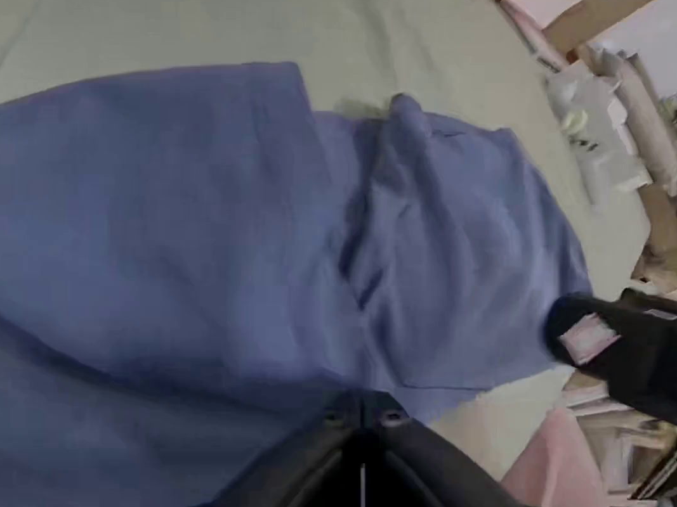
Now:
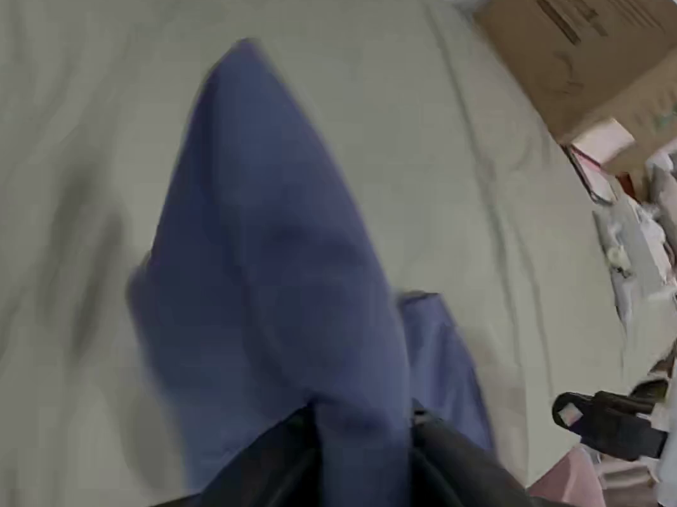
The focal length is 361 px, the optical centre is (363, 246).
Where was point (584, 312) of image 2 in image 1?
[545, 181]
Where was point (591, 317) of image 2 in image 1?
[555, 192]
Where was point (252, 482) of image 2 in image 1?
on the gripper
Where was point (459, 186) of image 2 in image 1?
out of view
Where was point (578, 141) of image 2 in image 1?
out of view
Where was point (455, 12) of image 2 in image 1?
out of view
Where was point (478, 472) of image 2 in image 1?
on the gripper
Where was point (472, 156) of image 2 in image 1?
out of view
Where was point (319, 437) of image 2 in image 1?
on the gripper
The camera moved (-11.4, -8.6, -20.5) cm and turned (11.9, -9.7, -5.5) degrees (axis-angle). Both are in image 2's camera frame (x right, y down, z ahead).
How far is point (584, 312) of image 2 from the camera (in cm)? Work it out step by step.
Same point in image 1: (545, 181)
Lens distortion: too large to triangulate
Depth by eye ≈ 51.9 cm
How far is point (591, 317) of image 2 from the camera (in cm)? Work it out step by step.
Same point in image 1: (555, 192)
Lens distortion: too large to triangulate
Depth by eye ≈ 52.6 cm
